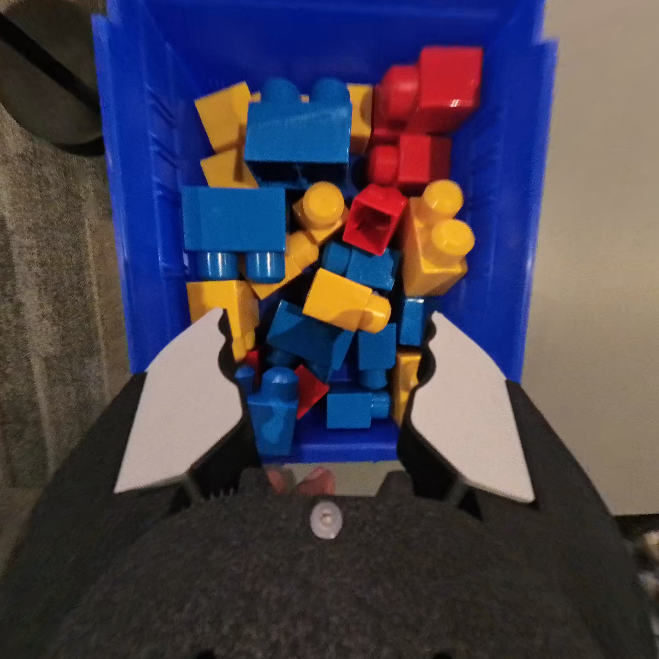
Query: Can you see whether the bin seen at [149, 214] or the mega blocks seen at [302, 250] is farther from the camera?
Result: mega blocks
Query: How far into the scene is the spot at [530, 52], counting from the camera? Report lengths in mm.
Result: 141
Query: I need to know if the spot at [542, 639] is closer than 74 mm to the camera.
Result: Yes.
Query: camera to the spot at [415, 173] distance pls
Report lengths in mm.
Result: 201
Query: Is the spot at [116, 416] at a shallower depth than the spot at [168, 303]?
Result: Yes.
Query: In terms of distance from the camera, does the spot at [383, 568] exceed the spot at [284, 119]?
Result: No.
